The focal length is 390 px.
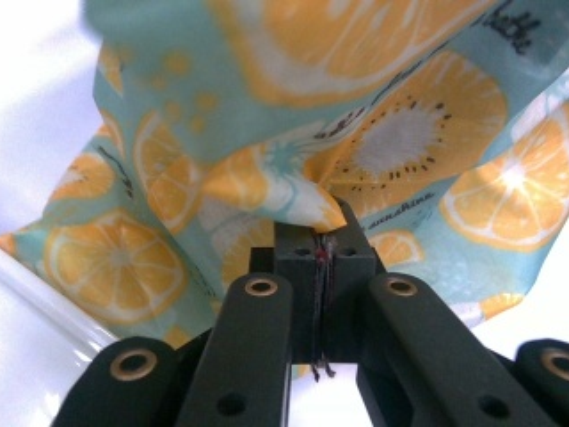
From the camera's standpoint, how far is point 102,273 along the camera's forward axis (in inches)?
5.30

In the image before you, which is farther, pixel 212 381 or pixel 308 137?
pixel 308 137

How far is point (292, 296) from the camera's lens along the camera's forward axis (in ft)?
0.238

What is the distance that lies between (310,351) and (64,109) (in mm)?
203

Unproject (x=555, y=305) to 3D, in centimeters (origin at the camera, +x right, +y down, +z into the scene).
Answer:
(12.9, 4.4, 18.7)

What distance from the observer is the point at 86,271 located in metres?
0.132

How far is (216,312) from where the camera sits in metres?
0.152

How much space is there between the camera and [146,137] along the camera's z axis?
9.7 centimetres

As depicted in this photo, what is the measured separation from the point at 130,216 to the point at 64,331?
50 mm

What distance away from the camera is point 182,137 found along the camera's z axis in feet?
0.289

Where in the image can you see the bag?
(340, 114)

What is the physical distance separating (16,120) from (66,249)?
0.121 m

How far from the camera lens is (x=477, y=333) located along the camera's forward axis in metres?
0.173

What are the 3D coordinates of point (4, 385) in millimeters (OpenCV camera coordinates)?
(-101, 62, 135)

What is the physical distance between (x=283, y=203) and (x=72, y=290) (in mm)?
86

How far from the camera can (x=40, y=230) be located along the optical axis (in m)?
0.133

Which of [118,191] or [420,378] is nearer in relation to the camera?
[420,378]
